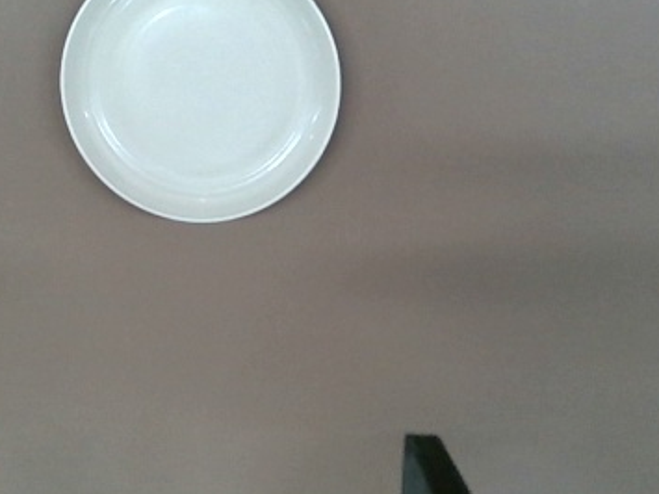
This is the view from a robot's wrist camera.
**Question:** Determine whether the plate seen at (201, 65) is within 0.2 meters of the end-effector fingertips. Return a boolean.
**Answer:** False

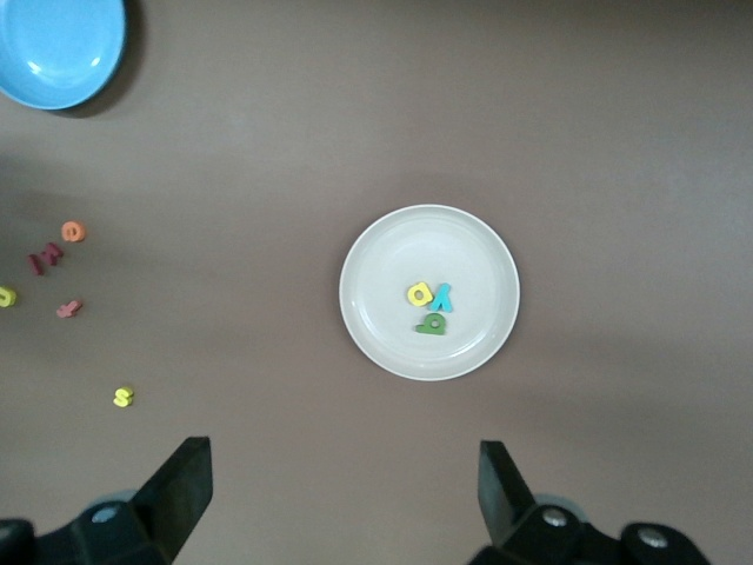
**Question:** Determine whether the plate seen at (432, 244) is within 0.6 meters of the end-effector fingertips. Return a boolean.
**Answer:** True

